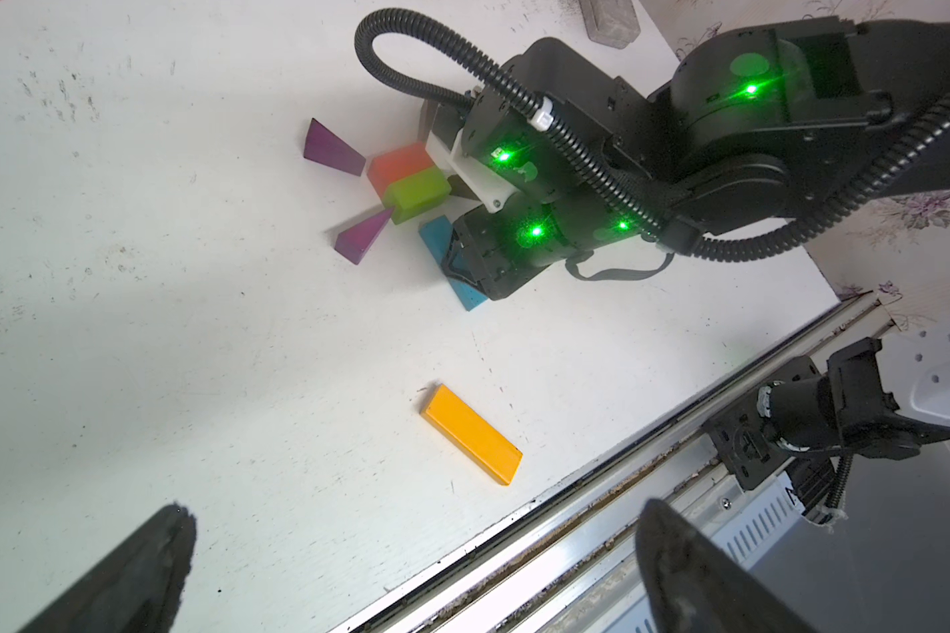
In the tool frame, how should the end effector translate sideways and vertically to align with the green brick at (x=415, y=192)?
Right by 0.1 in and down by 1.8 in
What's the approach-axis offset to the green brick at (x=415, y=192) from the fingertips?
Roughly 14.1 in
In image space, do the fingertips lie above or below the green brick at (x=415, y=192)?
Below
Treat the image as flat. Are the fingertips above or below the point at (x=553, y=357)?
Below
